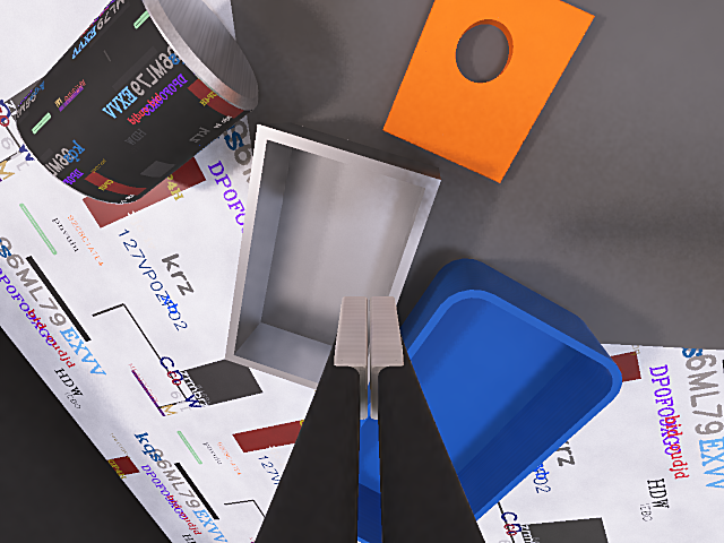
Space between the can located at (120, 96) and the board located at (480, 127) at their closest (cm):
7.4 centimetres
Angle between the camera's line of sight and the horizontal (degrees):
66°
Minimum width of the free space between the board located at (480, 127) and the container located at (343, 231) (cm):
0.7 centimetres
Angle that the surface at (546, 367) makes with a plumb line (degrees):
90°
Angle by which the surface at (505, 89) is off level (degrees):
0°
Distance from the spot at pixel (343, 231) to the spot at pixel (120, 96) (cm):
14.0 centimetres
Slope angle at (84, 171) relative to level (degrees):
30°
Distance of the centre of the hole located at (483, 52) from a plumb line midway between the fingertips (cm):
11.1 centimetres
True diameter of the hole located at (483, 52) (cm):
3.0 centimetres
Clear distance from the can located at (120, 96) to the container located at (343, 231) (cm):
1.2 centimetres
